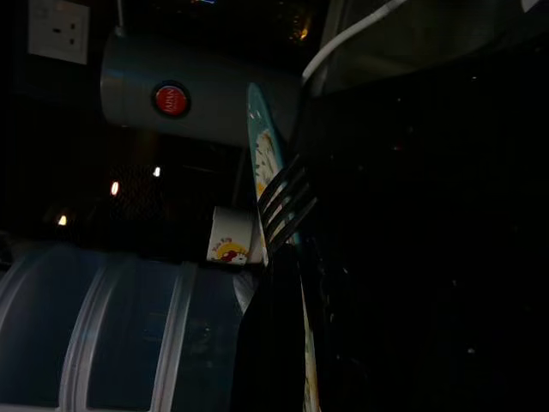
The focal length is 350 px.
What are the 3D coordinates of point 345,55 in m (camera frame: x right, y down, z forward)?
(0.084, -0.186, 0.429)

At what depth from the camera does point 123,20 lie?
395 mm

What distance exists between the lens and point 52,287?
1.486 feet

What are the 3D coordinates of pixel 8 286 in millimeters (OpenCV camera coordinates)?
(-321, 96, 411)

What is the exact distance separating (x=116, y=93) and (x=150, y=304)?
0.970 feet

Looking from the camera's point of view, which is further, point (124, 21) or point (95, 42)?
point (95, 42)

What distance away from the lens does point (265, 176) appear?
17.9cm

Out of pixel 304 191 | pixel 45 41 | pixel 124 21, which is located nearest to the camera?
pixel 304 191

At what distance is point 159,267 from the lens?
0.56m

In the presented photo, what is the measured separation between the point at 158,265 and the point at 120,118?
24.1cm

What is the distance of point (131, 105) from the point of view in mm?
414

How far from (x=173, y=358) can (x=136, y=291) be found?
0.13 meters

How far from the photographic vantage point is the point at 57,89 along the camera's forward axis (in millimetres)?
515

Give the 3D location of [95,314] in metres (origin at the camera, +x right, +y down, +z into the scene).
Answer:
(-0.220, 0.132, 0.419)

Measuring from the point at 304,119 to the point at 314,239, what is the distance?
1.104ft

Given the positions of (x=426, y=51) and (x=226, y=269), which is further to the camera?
(x=226, y=269)

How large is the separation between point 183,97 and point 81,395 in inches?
14.57

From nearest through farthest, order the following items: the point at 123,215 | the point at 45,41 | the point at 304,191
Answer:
the point at 304,191, the point at 45,41, the point at 123,215

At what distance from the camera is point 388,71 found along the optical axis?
0.42m

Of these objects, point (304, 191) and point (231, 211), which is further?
point (231, 211)

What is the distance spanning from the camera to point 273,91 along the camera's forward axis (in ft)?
1.45

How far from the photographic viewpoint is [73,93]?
521mm

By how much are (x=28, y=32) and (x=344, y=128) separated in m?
0.51
